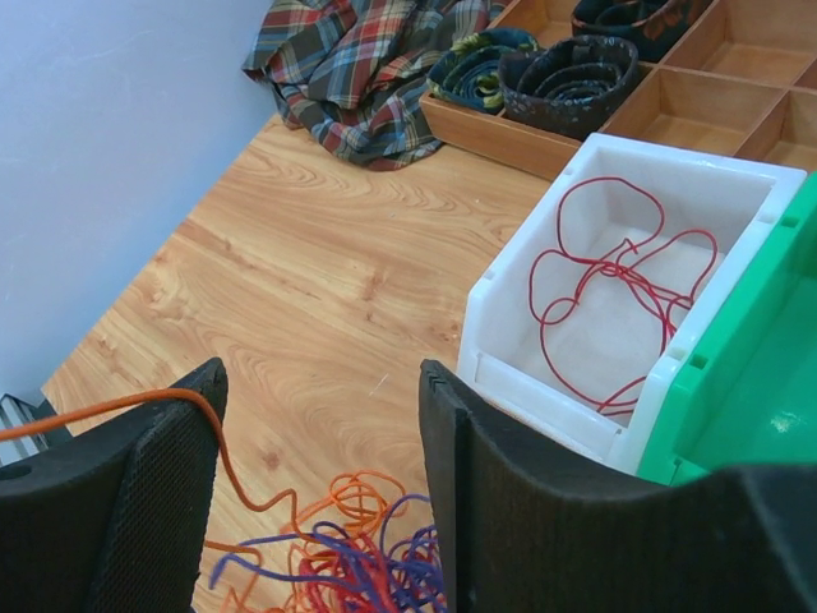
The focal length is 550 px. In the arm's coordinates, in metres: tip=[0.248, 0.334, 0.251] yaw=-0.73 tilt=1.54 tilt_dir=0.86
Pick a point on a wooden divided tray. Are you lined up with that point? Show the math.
Wooden divided tray: at (766, 90)
Going straight down, the gripper lands at: (518, 567)
Error right in the picture ≈ 0.221 m
Error up in the picture ≈ 0.250 m
Picture right, in the arm's axes = (cos(yaw), sin(yaw)) = (cos(-0.73), sin(-0.73)) = (0.745, -0.667)
Picture up, in the arm's axes = (-sin(yaw), cos(yaw)) = (0.667, 0.745)
Move = error right × picture right + error up × picture up = 0.221 × (0.745, -0.667) + 0.250 × (0.667, 0.745) = (0.331, 0.039) m
Target = tip + move = (0.248, 0.334) + (0.331, 0.039) = (0.579, 0.373) m
Distance to move = √(0.331² + 0.039²) = 0.333 m
Lined up (within 0.02 m)? 0.333 ≥ 0.02, so no
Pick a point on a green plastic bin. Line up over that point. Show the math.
Green plastic bin: at (781, 390)
Going straight down, the gripper lands at: (518, 567)
Error right in the picture ≈ 0.161 m
Error up in the picture ≈ 0.073 m
Picture right, in the arm's axes = (cos(yaw), sin(yaw)) = (cos(-0.73), sin(-0.73)) = (0.745, -0.667)
Picture up, in the arm's axes = (-sin(yaw), cos(yaw)) = (0.667, 0.745)
Move = error right × picture right + error up × picture up = 0.161 × (0.745, -0.667) + 0.073 × (0.667, 0.745) = (0.169, -0.053) m
Target = tip + move = (0.248, 0.334) + (0.169, -0.053) = (0.417, 0.281) m
Distance to move = √(0.169² + (-0.053)²) = 0.177 m
Lined up to begin with (within 0.02 m)? 0.177 ≥ 0.02, so no
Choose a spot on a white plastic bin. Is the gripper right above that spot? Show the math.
White plastic bin: at (724, 197)
Going straight down, the gripper lands at: (518, 567)
Error right in the picture ≈ 0.165 m
Error up in the picture ≈ 0.166 m
Picture right, in the arm's axes = (cos(yaw), sin(yaw)) = (cos(-0.73), sin(-0.73)) = (0.745, -0.667)
Picture up, in the arm's axes = (-sin(yaw), cos(yaw)) = (0.667, 0.745)
Move = error right × picture right + error up × picture up = 0.165 × (0.745, -0.667) + 0.166 × (0.667, 0.745) = (0.234, 0.014) m
Target = tip + move = (0.248, 0.334) + (0.234, 0.014) = (0.482, 0.348) m
Distance to move = √(0.234² + 0.014²) = 0.234 m
Lined up (within 0.02 m)? 0.234 ≥ 0.02, so no
